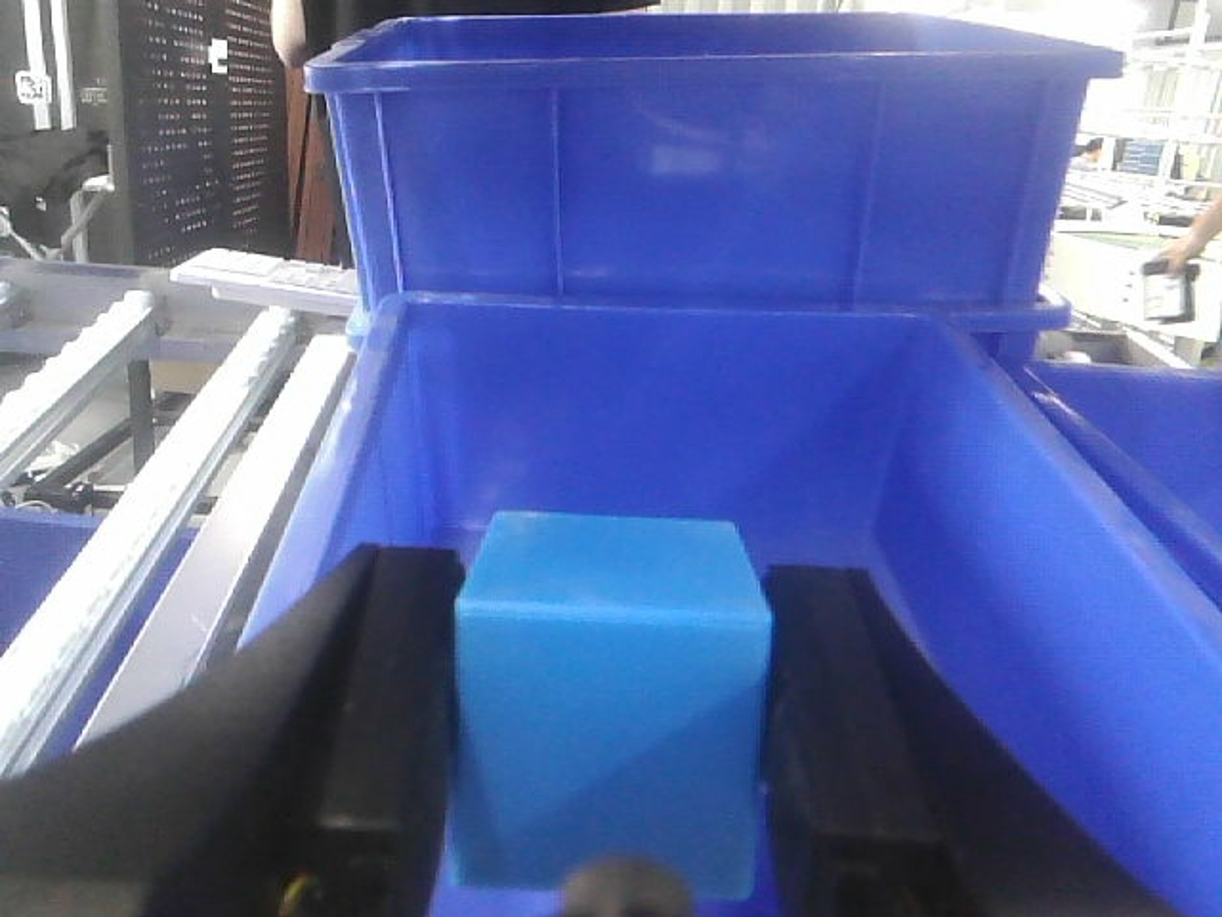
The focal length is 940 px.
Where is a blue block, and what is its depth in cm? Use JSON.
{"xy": [611, 707], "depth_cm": 10.7}
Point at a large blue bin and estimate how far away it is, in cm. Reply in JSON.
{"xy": [667, 411], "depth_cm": 60.6}
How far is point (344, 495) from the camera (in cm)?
40.1
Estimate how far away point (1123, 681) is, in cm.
38.4
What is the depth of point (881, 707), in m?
0.089
